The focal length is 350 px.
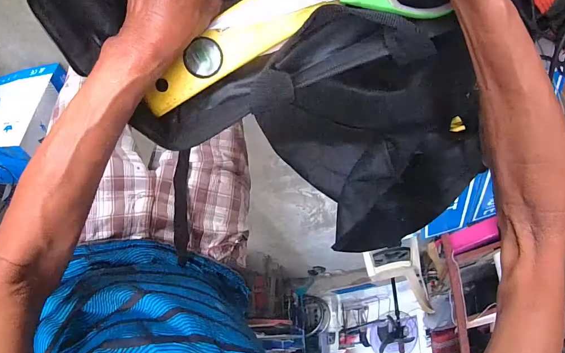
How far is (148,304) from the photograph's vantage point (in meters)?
0.277

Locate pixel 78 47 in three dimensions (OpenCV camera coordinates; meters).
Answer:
(-0.175, -0.108, 0.244)

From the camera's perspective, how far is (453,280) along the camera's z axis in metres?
1.476

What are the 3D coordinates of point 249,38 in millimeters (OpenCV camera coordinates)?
(-27, -118, 278)

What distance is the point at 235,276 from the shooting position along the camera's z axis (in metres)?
0.470

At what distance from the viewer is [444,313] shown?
8.147 feet

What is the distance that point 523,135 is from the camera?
7.98 inches

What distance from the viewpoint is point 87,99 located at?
0.228 metres

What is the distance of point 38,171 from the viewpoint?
22.3 cm

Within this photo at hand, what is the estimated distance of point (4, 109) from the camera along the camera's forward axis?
884 millimetres

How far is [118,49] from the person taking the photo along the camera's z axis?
0.231m

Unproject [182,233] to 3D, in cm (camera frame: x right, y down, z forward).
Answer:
(-12.9, 7.7, 43.4)
